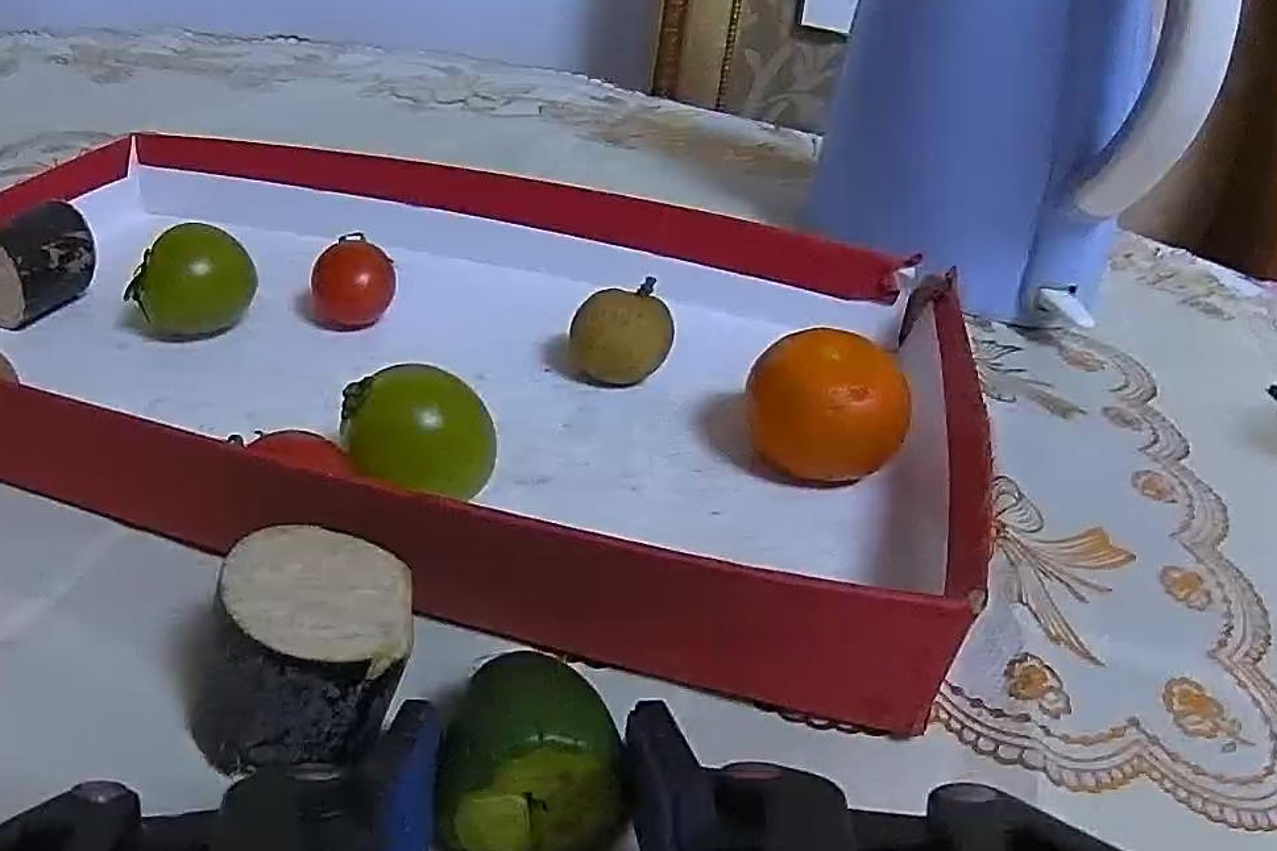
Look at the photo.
Consider the tray at (751, 590). Is the red cherry tomato at (348, 281) to its right or its left in the image?
left
Looking at the frame, which way is the tray at (751, 590) from the green tomato at (195, 281), up or down?
down
To get to the tray at (751, 590), must the green fruit at (422, 430) move right or left in the picture?
right
